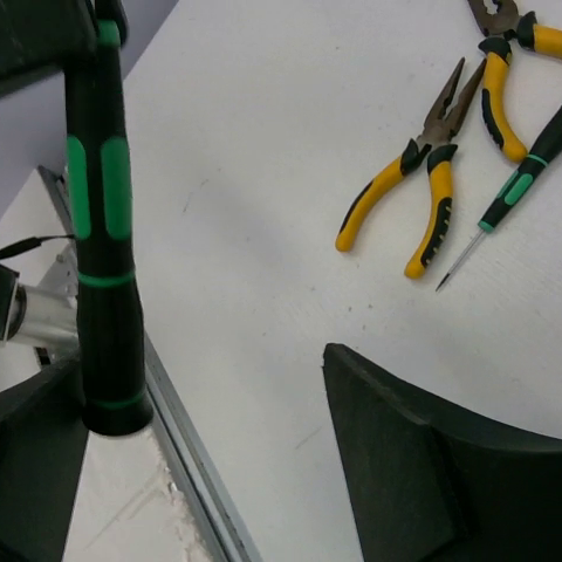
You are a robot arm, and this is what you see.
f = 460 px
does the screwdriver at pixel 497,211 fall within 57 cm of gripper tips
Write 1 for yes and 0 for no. 1
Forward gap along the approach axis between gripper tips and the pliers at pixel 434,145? 20.2 cm
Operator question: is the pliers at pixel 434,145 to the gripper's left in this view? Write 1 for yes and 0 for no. 0
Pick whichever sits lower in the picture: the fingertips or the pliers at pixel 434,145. the fingertips
